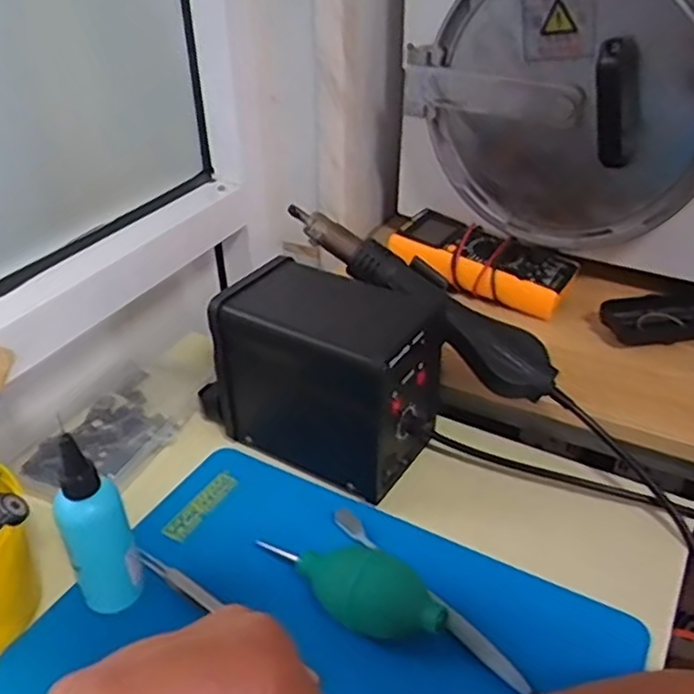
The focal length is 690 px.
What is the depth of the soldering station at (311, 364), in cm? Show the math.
Endpoints: (206, 314), (436, 420)
True span ≈ 20.5 cm
Apparent span = √((436 − 206)² + (420 − 314)²) = 253 px
Depth = focal length × true span ÷ apparent span = 690 × 20.5 ÷ 253 = 55.9 cm
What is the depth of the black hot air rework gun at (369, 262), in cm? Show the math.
Endpoints: (293, 205), (537, 401)
True span ≈ 25.5 cm
Apparent span = √((537 − 293)² + (401 − 205)²) = 313 px
Depth = focal length × true span ÷ apparent span = 690 × 25.5 ÷ 313 = 56.2 cm
